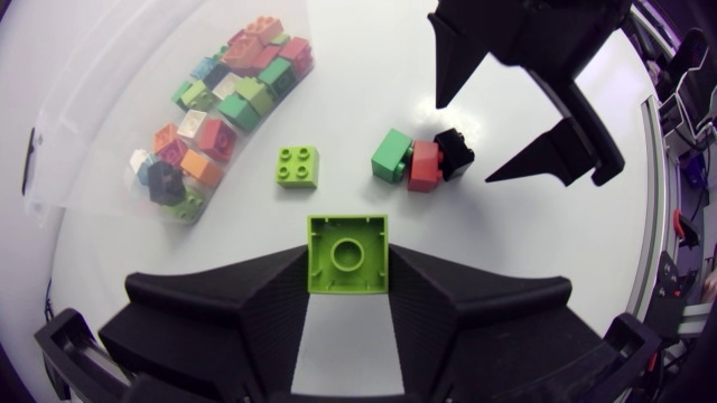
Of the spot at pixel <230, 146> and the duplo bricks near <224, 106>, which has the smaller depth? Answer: The duplo bricks near <224, 106>
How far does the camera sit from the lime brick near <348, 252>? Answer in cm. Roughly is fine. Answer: 11cm
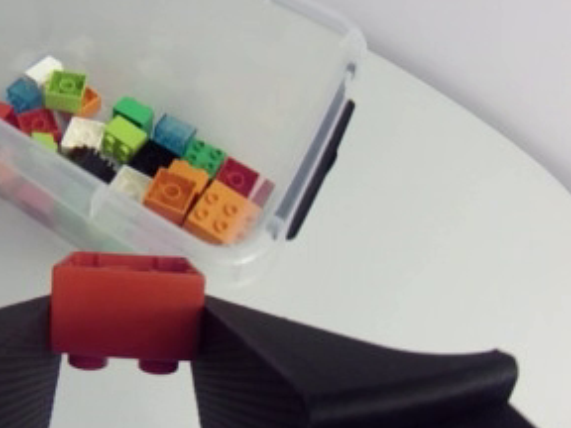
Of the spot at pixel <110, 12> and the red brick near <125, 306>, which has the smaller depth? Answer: The red brick near <125, 306>
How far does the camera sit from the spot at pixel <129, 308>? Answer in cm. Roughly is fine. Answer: 9cm
